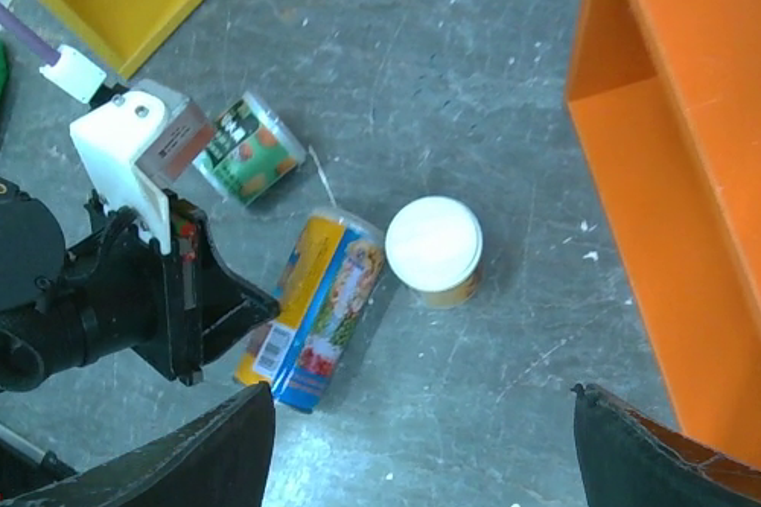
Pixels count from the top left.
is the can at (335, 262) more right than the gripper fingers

no

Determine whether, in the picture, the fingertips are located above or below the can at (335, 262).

below

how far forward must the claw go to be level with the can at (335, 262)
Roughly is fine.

23 cm

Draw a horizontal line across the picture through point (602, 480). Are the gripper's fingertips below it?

no

